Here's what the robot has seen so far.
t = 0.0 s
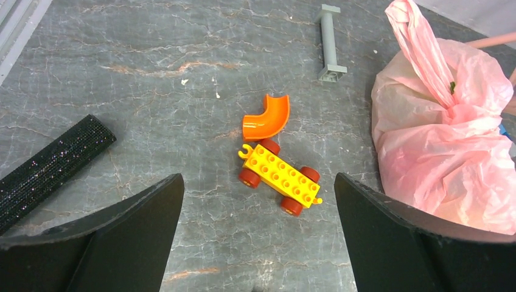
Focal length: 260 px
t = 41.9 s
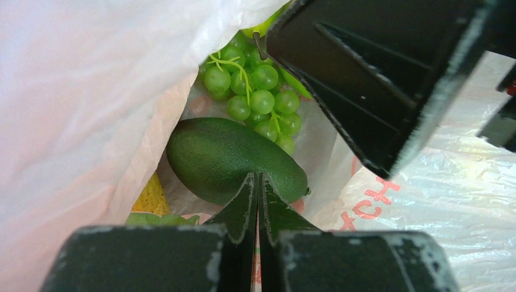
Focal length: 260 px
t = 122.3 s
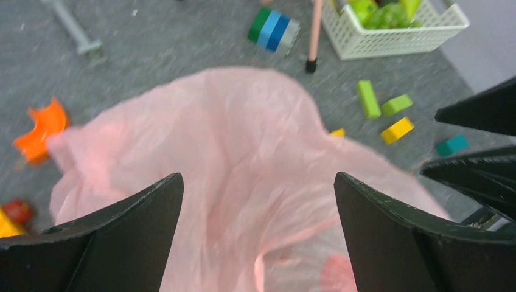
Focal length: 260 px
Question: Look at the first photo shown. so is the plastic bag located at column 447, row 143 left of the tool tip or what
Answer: No

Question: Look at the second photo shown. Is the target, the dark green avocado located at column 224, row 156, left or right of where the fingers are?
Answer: left

